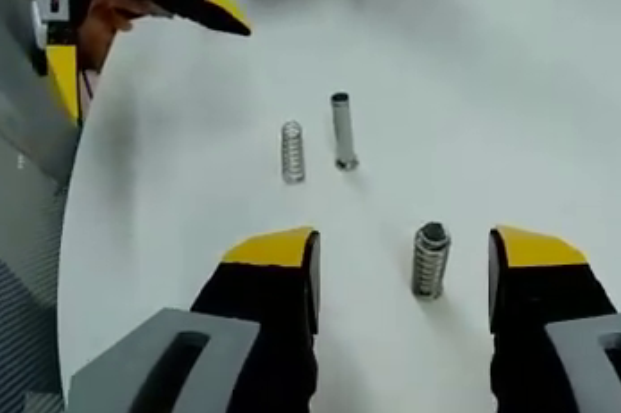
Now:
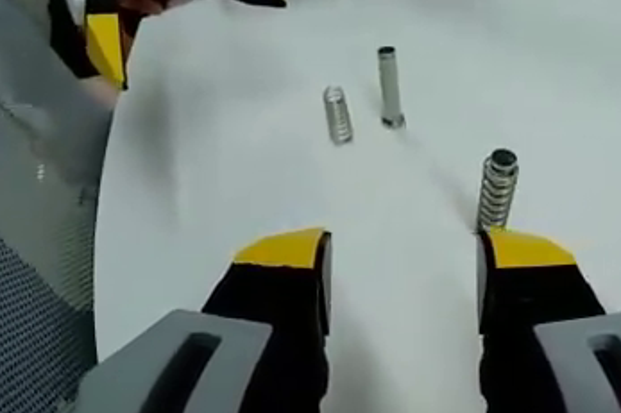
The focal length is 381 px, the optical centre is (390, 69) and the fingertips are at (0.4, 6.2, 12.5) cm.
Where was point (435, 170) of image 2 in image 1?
[384, 219]
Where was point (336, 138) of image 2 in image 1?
[288, 176]
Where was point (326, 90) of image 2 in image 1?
[285, 124]
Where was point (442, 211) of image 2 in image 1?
[388, 263]
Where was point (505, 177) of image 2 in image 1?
[436, 251]
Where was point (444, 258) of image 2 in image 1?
[392, 304]
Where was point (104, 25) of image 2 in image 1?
[62, 58]
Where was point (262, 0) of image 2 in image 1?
[227, 27]
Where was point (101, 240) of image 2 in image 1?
[65, 252]
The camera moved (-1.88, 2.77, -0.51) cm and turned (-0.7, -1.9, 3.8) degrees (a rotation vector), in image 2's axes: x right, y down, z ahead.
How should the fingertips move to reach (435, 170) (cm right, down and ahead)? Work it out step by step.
Same point in image 1: (384, 219)
Lens distortion: too large to triangulate
Depth by eye ≈ 22.6 cm
Right of the camera ≈ 2.8 cm
Down from the camera ≈ 6.2 cm
Offset = (right, down, depth) - fingertips = (2.8, 6.2, 22.6) - (0.4, 6.2, 12.5) = (2.4, 0.0, 10.1) cm
Would the fingertips close on that exact spot? no
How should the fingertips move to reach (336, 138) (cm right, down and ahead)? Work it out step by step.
Same point in image 1: (288, 176)
Lens distortion: too large to triangulate
Depth by eye ≈ 25.5 cm
Right of the camera = (x - centre x) · depth / focal length = (336 - 390) · 25.5 / 381 = -3.6 cm
Down from the camera = (y - centre y) · depth / focal length = (138 - 69) · 25.5 / 381 = 4.6 cm
Offset = (right, down, depth) - fingertips = (-3.6, 4.6, 25.5) - (0.4, 6.2, 12.5) = (-4.0, -1.6, 13.0) cm
Would the fingertips close on that exact spot? no
